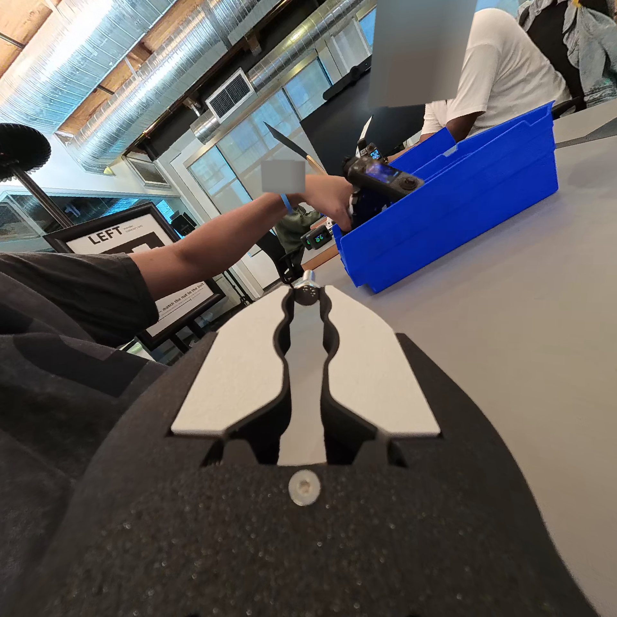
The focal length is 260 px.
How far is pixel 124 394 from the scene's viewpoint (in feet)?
0.885

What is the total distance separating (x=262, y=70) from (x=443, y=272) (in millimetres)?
4781

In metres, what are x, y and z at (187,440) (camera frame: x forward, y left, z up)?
(0.061, 0.029, -0.031)

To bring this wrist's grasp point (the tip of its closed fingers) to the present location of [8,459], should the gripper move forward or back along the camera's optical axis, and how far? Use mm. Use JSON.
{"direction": "forward", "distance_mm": 50}

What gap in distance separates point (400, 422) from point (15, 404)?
314mm

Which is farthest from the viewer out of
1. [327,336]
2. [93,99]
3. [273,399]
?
[93,99]

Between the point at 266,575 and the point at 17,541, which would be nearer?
the point at 266,575

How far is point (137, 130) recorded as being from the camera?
3.049 meters

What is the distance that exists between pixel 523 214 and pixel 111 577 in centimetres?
46.0

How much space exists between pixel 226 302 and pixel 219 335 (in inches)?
198.56

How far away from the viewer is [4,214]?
2.695 m

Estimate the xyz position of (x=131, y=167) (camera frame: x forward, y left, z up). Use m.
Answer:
(3.800, 2.597, 2.068)

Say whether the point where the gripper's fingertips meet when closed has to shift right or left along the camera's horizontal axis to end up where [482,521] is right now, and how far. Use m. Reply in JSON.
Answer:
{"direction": "right", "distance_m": 0.031}

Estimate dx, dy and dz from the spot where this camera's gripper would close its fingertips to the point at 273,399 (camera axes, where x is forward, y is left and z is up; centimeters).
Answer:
(-7.3, 0.9, -3.4)

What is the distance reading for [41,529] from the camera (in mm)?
174

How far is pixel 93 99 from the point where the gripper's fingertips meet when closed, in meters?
4.635

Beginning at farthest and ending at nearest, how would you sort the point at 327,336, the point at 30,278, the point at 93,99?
the point at 93,99
the point at 30,278
the point at 327,336

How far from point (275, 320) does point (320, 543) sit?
0.069 m

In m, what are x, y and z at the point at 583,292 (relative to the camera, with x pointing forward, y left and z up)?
(0.190, -0.202, 0.012)

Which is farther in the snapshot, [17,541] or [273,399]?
[17,541]

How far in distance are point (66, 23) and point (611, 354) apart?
3427 mm

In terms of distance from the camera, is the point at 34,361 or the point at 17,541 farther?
the point at 34,361

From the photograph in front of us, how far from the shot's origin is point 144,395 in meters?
0.072

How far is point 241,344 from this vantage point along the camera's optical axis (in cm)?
8.9

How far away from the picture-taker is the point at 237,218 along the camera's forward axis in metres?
0.434

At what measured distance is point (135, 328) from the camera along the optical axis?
0.392 meters

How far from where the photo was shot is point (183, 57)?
2588 millimetres
